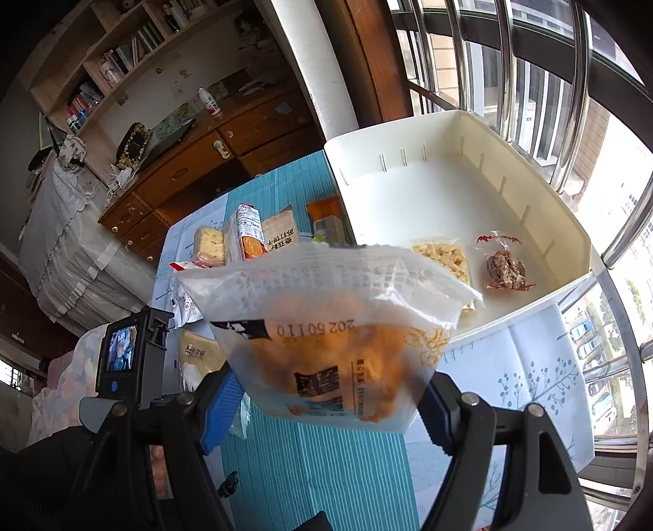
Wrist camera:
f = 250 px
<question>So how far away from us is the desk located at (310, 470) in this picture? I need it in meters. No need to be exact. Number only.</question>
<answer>0.22</answer>
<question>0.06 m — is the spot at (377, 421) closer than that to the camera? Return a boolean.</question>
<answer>false</answer>
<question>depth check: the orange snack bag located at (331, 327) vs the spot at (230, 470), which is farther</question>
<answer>spot at (230, 470)</answer>
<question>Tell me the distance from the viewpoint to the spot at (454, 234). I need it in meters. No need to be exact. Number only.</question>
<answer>0.30</answer>
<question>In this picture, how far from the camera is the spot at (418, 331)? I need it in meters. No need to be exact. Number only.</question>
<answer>0.07</answer>
